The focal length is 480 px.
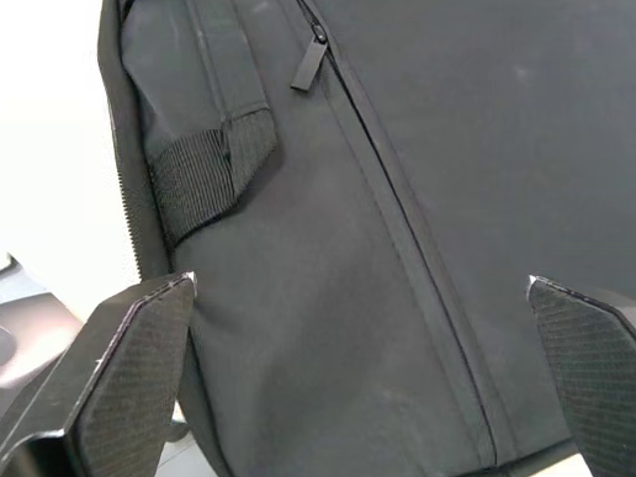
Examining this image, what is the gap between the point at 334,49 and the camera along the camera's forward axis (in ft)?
0.85

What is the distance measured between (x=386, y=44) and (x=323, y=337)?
6.32 inches

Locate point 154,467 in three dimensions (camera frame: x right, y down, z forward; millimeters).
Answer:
(-27, 39, 81)

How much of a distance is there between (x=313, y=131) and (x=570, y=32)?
15.6 cm

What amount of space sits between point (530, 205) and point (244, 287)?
138mm

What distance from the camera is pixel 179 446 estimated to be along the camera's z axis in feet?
0.63

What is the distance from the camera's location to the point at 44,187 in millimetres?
269

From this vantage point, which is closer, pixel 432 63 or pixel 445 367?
pixel 445 367

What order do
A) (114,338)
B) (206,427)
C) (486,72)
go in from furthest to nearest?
1. (486,72)
2. (206,427)
3. (114,338)

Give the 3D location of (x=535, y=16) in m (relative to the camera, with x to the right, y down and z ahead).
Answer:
(0.121, -0.123, 0.270)

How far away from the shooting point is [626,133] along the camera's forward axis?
245 mm

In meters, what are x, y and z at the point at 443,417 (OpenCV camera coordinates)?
(0.048, 0.069, 0.187)

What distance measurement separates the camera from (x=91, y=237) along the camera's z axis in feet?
0.81

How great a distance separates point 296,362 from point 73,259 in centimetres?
12.8

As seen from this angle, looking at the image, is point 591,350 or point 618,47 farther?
point 618,47

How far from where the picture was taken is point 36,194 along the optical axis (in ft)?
0.88

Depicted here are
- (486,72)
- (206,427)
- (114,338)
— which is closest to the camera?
(114,338)

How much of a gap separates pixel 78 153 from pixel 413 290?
20.4cm

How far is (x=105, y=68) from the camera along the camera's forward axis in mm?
265

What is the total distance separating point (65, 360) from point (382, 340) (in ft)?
0.49

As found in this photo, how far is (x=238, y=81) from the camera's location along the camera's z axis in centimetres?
24.4

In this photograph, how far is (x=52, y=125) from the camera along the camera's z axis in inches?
11.55

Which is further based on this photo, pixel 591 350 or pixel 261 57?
pixel 261 57
